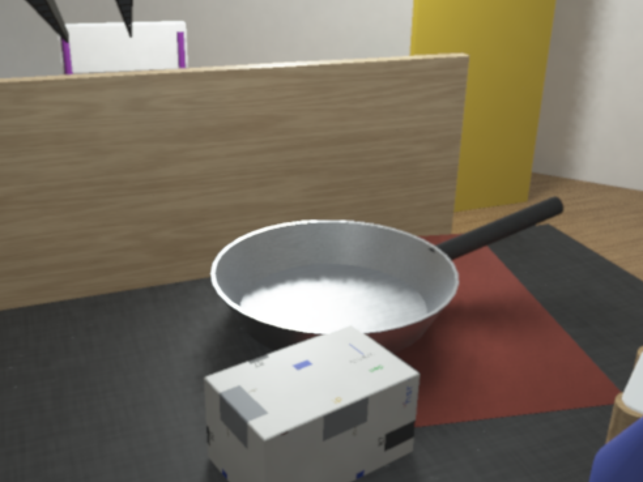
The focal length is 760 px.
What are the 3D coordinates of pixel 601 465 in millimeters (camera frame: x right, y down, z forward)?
(132, 106, 357)

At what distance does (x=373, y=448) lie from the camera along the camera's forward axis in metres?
0.541

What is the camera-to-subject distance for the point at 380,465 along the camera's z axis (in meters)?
0.554

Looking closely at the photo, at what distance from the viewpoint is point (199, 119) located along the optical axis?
99.8cm

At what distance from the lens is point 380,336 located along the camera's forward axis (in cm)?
65.0

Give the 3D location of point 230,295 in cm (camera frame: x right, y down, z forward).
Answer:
(-8.8, 5.4, 74.3)

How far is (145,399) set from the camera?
0.624 m

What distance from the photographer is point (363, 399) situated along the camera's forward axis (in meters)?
0.515

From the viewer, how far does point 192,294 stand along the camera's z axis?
785 mm

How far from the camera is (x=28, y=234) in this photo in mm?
974

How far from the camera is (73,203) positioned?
38.59 inches

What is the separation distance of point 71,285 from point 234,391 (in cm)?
57.8

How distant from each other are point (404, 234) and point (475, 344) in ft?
0.540

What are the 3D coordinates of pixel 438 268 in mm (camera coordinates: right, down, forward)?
(120, 28, 776)
